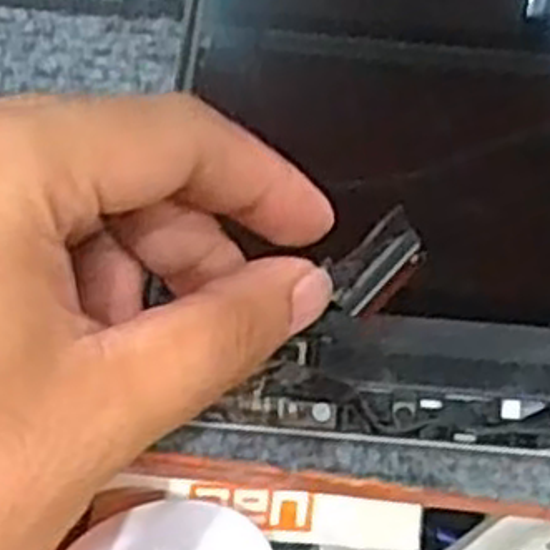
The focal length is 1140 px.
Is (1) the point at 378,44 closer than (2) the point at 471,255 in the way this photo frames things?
Yes

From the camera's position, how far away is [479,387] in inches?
10.76

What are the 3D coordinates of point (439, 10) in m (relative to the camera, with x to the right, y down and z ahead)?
(0.113, -0.181, 0.791)

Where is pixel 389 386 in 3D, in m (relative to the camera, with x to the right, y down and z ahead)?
(0.028, 0.027, 0.274)

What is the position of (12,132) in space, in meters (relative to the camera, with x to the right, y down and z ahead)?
(-0.040, -0.022, 0.180)

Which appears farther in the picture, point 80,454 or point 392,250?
point 392,250

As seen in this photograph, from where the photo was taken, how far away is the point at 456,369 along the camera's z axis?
0.275 metres

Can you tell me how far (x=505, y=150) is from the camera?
868 millimetres

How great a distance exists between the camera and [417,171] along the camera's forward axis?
0.857 m

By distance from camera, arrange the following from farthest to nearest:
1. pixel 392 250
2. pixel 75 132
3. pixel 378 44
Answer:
pixel 378 44, pixel 392 250, pixel 75 132

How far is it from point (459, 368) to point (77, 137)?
0.125 m

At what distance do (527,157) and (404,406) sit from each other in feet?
2.096

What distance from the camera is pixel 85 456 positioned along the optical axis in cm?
18.9

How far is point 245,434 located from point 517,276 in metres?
0.686

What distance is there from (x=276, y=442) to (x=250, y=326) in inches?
2.69

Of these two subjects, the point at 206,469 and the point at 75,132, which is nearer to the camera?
the point at 75,132

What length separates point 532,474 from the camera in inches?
10.57

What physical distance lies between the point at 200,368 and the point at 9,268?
4.4 cm

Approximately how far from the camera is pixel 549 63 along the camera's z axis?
85.4cm

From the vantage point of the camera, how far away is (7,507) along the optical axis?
7.05 inches

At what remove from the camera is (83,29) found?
1.083 ft

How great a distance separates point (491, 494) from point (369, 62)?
0.581m

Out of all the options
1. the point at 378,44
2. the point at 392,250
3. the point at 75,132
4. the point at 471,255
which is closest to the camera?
the point at 75,132
